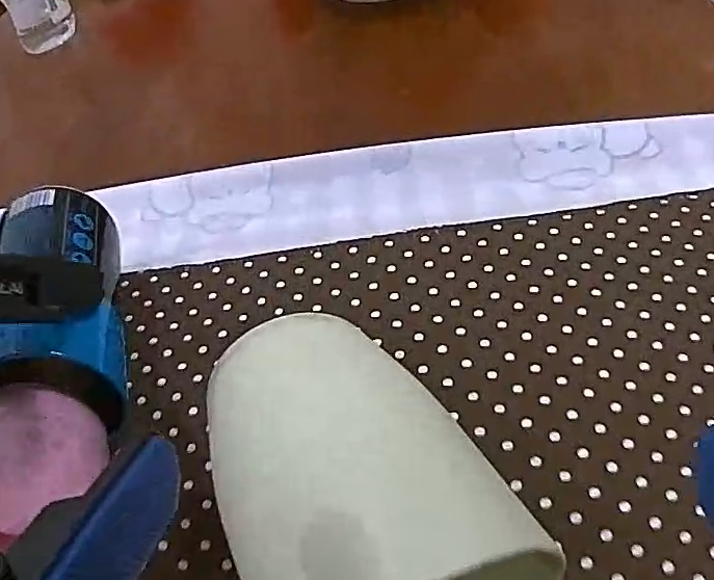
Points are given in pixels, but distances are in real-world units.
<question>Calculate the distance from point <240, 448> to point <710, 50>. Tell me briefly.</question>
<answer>The straight-line distance between point <240, 448> and point <710, 50> is 41.5cm.</answer>
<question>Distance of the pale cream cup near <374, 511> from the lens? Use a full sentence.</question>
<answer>From the look of it, the pale cream cup near <374, 511> is 13.5cm from the camera.</answer>
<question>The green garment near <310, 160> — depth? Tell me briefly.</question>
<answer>No green garment in view, so I can't say.</answer>
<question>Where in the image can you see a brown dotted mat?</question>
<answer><692, 335></answer>
